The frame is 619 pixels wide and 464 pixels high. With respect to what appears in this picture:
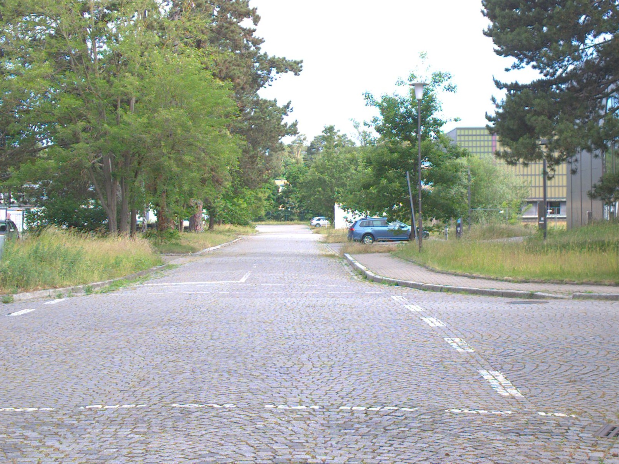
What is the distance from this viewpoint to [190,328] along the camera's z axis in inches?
674

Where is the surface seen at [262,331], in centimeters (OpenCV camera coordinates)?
(-59, 124, 1654)

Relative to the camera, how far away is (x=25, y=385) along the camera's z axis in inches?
463

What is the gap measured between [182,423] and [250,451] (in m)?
1.16

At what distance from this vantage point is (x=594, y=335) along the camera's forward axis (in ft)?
53.7

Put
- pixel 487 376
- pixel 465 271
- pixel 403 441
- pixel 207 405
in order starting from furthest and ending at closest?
pixel 465 271 → pixel 487 376 → pixel 207 405 → pixel 403 441

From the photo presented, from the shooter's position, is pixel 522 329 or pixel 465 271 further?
pixel 465 271

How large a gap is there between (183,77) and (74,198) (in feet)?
28.1

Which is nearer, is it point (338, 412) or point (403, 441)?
point (403, 441)

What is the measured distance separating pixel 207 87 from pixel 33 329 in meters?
37.2

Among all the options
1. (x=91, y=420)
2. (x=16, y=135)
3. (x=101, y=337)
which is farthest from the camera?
(x=16, y=135)

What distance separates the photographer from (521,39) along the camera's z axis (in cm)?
4106

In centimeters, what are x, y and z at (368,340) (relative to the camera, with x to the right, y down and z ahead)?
(69, 126, 1556)

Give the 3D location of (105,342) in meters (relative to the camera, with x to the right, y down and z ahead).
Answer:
(-2.40, 1.28, 15.57)

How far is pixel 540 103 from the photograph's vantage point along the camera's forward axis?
4125 cm

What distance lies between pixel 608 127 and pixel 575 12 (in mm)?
3540

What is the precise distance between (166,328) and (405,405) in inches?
279

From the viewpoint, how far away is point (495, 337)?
15.9m

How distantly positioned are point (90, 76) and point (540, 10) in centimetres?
2240

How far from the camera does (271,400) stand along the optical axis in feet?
35.1

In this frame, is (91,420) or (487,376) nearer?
(91,420)

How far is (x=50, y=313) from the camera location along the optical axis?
20.5 meters

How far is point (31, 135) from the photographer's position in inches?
2307
